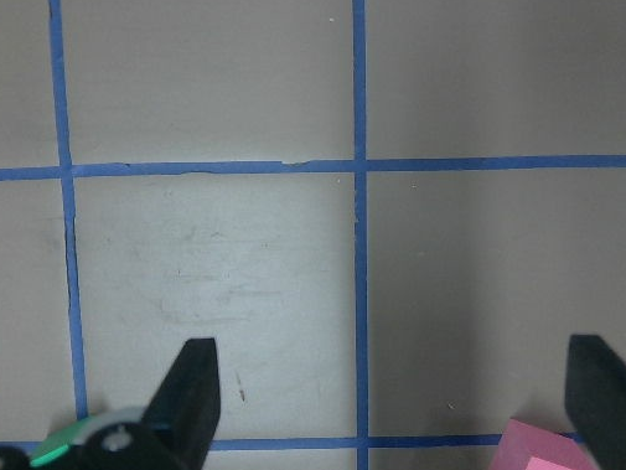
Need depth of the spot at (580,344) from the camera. About 5.3 inches
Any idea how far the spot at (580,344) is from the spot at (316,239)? About 13.9 inches
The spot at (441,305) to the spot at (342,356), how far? About 3.7 inches
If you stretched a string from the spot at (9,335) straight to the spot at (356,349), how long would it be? About 11.6 inches
